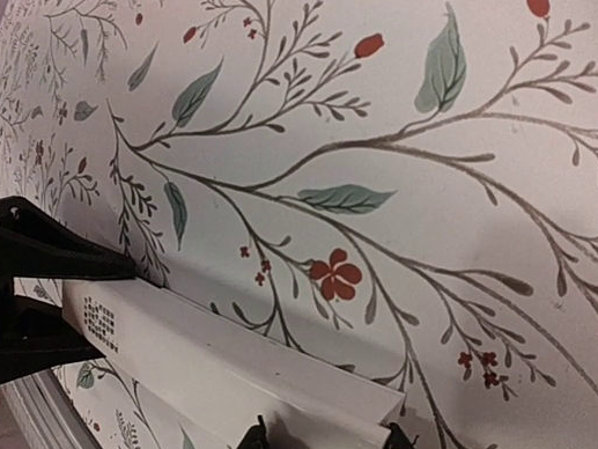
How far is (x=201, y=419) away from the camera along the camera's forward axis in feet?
0.344

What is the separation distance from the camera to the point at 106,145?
18.1 centimetres

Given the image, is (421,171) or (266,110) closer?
(421,171)

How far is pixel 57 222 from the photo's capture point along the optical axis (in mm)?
154

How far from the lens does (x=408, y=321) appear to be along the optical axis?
0.321 feet

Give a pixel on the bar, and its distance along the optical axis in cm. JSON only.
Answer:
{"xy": [236, 362], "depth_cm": 10.0}

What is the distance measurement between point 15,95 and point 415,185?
14.68 inches

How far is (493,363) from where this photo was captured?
85 millimetres

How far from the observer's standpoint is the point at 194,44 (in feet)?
0.477

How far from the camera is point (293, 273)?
0.118m

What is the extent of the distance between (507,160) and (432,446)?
0.257ft

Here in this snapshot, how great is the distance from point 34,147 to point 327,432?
285 mm

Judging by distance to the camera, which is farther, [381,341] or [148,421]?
[148,421]

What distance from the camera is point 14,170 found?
27.8cm

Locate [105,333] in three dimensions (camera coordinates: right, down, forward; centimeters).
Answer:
(-7.3, 4.0, 13.3)

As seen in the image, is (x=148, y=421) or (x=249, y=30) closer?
(x=249, y=30)

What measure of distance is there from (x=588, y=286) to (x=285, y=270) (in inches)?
3.33

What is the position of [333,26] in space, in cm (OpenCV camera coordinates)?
(1.0, -6.1, 11.1)
